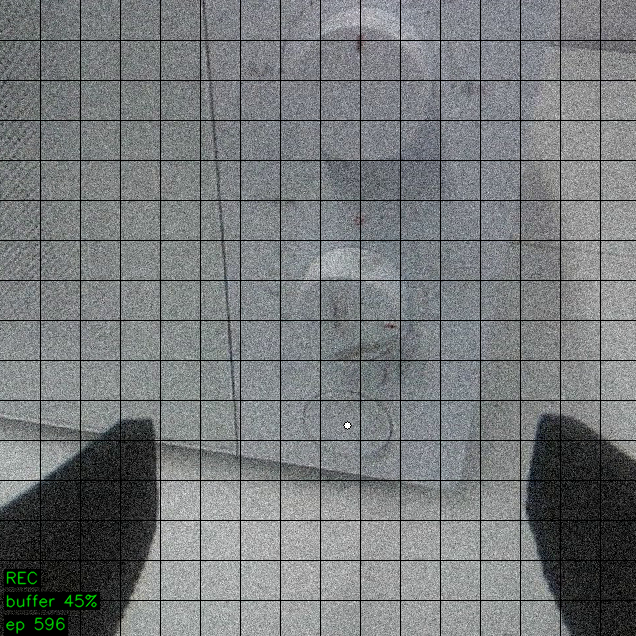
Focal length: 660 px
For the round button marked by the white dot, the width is three centimetres.
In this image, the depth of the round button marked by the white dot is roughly twenty-six centimetres.
